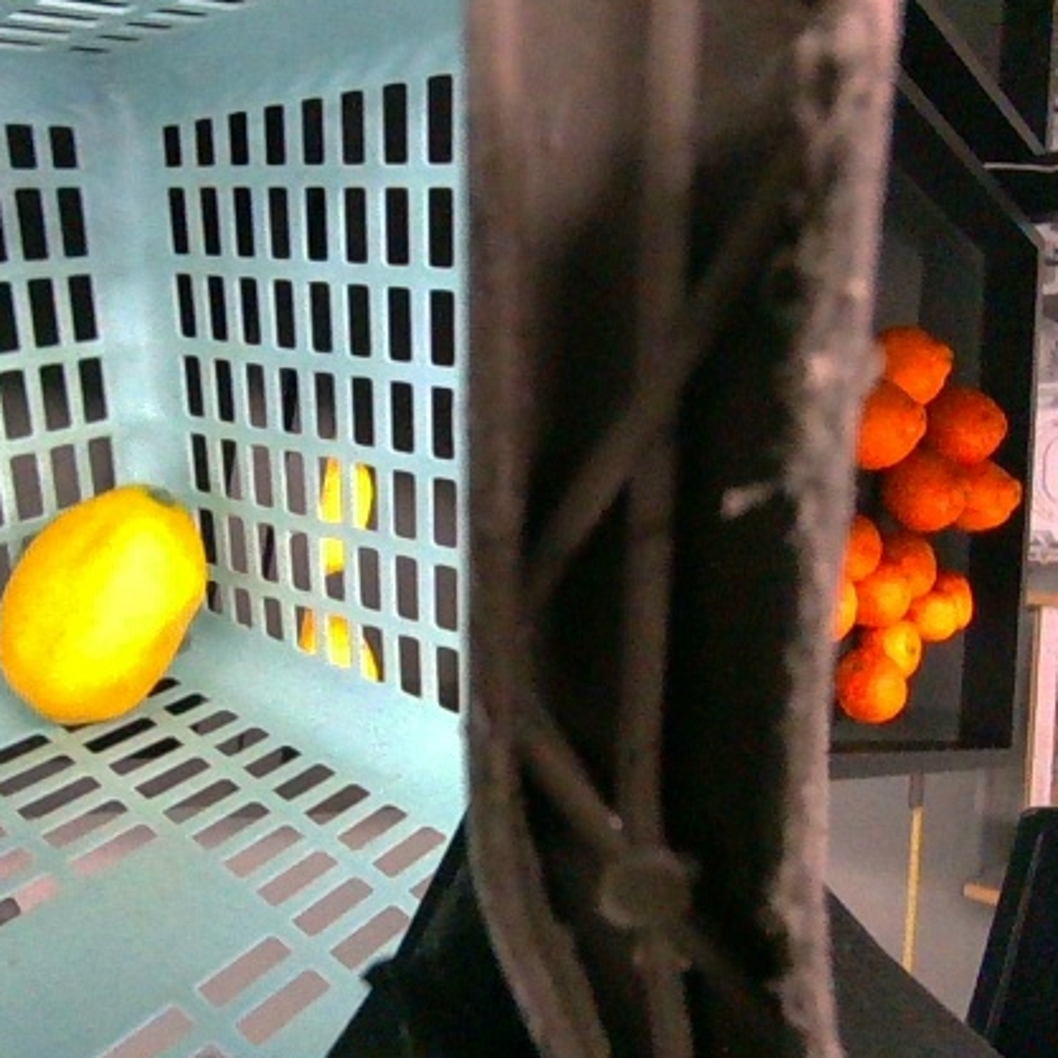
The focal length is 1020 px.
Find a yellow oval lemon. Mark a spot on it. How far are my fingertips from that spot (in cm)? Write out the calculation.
Where the fingertips would meet: pixel (577, 726), depth ≈ 10.2 cm
Yellow oval lemon: pixel (102, 605), depth ≈ 30.5 cm
Ahead = object depth − fingertip depth = 30.5 − 10.2 = 20.3 cm
Right of the fingertips ≈ -12.6 cm
Down from the fingertips ≈ 0.6 cm
Straight-line distance = √(ahead² + right² + down²) = √(20.3² + (-12.6)² + 0.6²) = 23.9 cm
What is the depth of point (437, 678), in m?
0.303
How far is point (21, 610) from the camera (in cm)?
30.4
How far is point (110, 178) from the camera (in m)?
0.317
